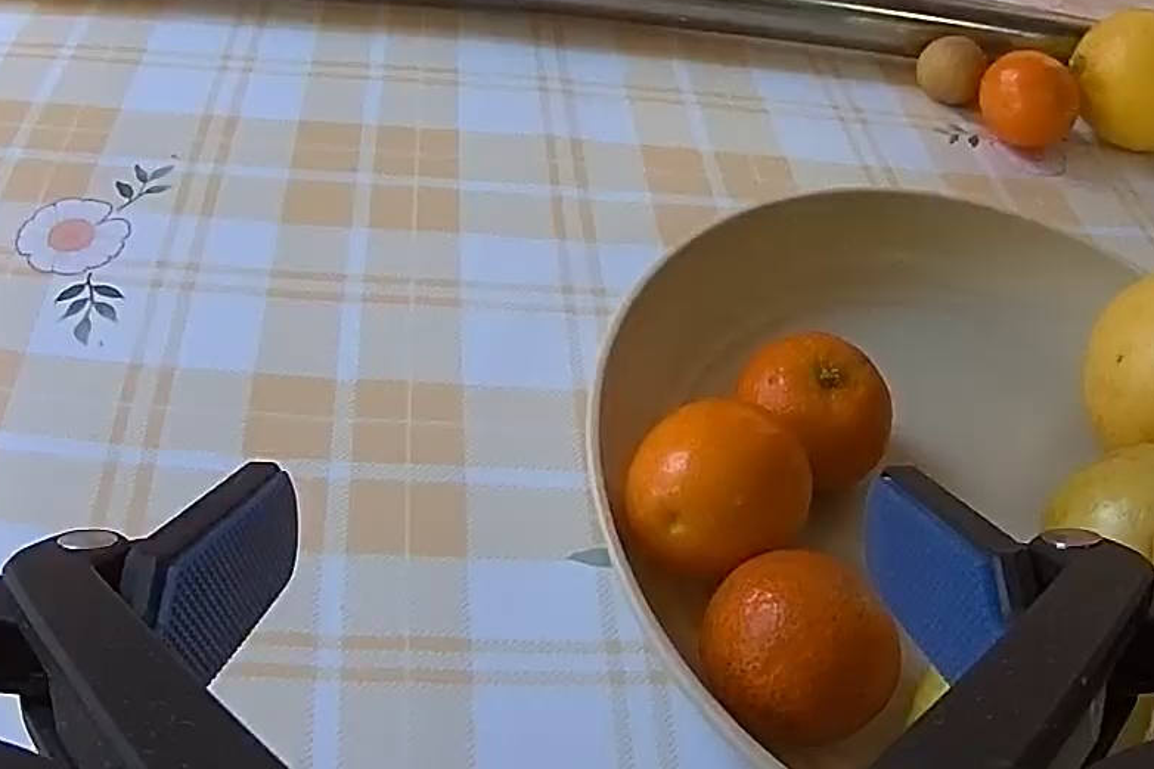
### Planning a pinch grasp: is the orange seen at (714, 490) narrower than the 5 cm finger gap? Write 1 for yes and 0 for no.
1

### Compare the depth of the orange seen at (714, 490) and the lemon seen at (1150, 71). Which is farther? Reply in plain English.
From the camera's viewpoint, the farther of the orange seen at (714, 490) and the lemon seen at (1150, 71) is the lemon.

